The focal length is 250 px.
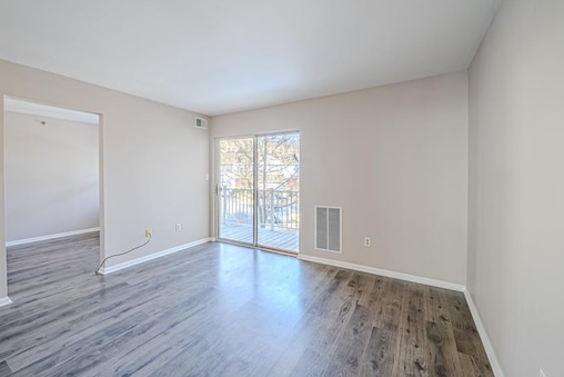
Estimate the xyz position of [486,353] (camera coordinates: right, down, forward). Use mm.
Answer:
(1456, 1174, 2035)

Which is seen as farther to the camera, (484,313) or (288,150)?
(288,150)

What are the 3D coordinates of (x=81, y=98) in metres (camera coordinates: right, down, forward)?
(-2.50, -1.12, 2.84)

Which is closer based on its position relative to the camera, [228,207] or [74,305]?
[74,305]

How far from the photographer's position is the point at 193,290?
9.35 feet

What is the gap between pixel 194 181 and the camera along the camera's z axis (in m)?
4.55

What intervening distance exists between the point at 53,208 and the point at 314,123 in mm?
5385

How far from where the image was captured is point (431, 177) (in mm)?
3129

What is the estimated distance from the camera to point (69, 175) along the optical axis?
4.96 m

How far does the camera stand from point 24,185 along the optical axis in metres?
4.36

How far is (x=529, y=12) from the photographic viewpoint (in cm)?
132

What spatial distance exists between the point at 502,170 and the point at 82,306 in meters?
3.70

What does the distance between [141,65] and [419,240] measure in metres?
3.73

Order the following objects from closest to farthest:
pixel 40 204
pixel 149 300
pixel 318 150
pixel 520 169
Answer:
1. pixel 520 169
2. pixel 149 300
3. pixel 318 150
4. pixel 40 204

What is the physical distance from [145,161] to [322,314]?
3167 mm

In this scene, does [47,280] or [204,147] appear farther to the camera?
[204,147]

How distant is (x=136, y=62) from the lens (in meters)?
2.40

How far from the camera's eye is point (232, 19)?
5.74ft

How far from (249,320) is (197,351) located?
546 mm

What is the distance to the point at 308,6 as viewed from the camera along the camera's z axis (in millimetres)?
1650

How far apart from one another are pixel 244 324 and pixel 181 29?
2.52 metres

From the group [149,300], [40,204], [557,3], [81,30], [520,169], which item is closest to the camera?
[557,3]

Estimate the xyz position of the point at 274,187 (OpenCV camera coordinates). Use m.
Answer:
(-0.17, -0.04, 4.68)
